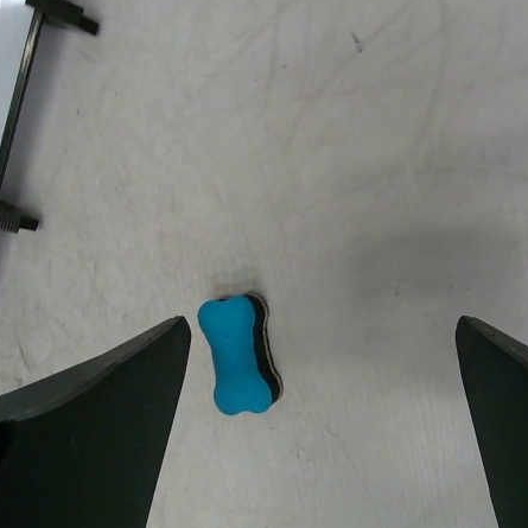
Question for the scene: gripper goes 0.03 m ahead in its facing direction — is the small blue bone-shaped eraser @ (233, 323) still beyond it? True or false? True.
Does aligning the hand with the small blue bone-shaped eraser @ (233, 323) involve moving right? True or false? False.
